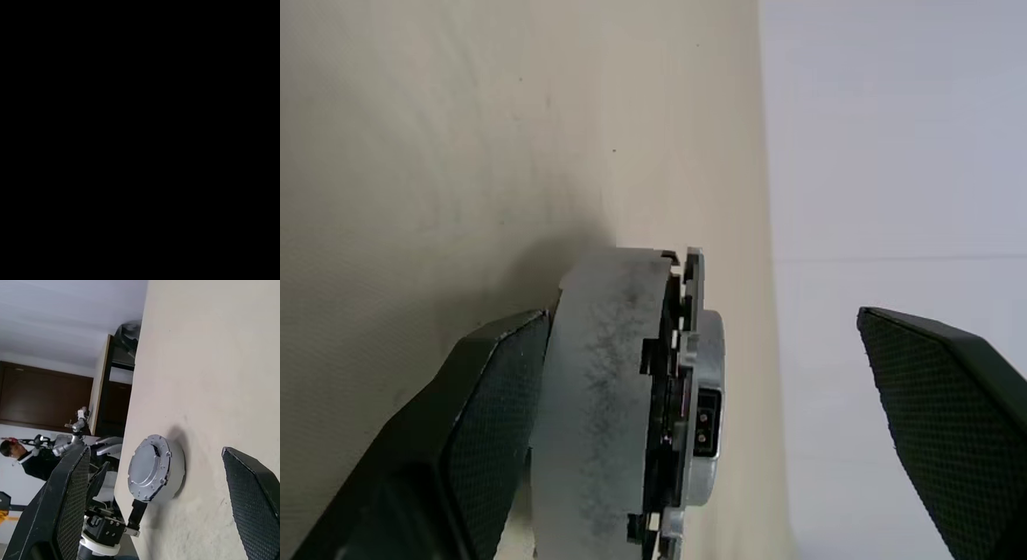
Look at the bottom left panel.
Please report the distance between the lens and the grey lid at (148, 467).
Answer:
approximately 32.5 cm
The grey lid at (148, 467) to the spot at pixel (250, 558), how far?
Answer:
approximately 24.6 cm
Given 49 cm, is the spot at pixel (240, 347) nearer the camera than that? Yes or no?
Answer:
yes
